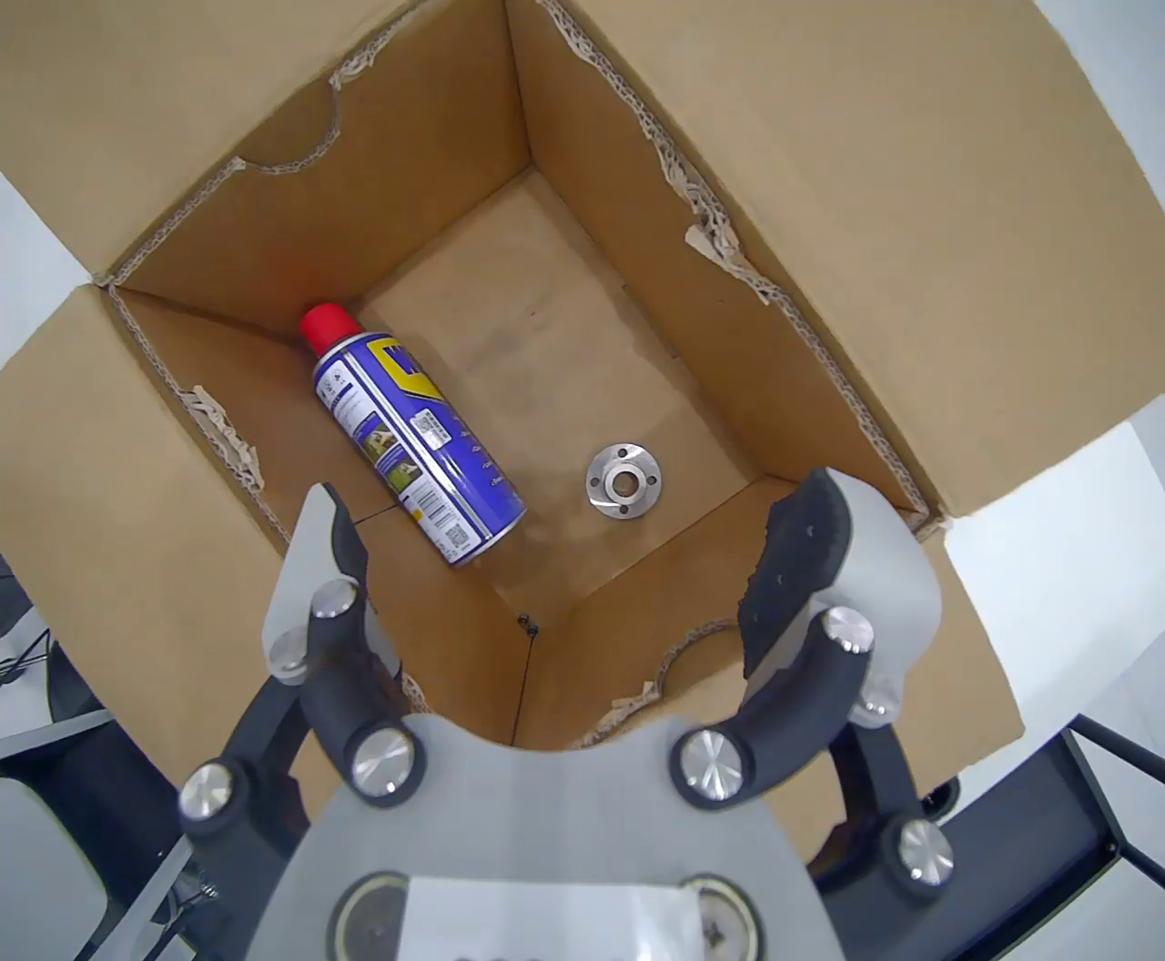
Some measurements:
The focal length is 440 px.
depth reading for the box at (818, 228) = 6.2 inches.
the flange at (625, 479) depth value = 12.9 inches.
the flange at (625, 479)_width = 2.3 inches.
